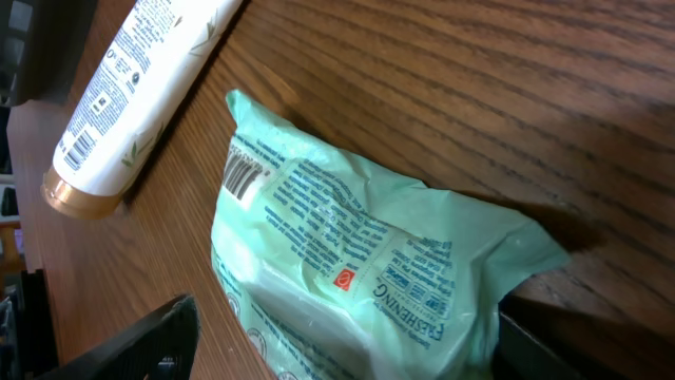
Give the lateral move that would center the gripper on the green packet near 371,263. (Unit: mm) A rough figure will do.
10 to the right
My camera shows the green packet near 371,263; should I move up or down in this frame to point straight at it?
up
